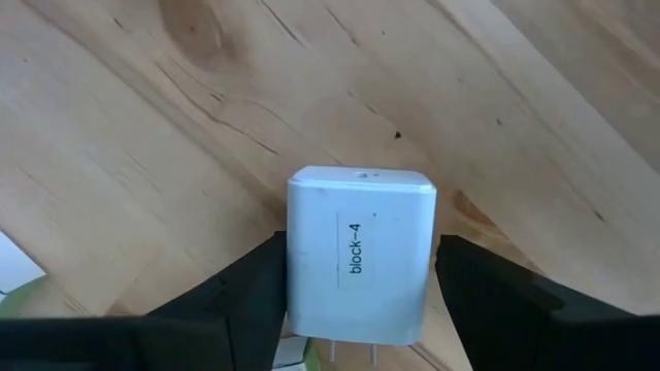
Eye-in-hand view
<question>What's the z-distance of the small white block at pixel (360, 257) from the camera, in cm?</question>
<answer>about 8.6 centimetres</answer>
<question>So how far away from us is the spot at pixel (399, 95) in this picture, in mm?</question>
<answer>about 100 millimetres</answer>
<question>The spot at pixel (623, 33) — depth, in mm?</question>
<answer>about 90 millimetres</answer>
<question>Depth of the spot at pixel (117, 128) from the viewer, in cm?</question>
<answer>about 11.3 centimetres</answer>
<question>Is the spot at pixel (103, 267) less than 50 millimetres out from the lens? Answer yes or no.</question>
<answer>no</answer>
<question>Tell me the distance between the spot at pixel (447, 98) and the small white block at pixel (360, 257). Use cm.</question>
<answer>about 5.3 centimetres</answer>
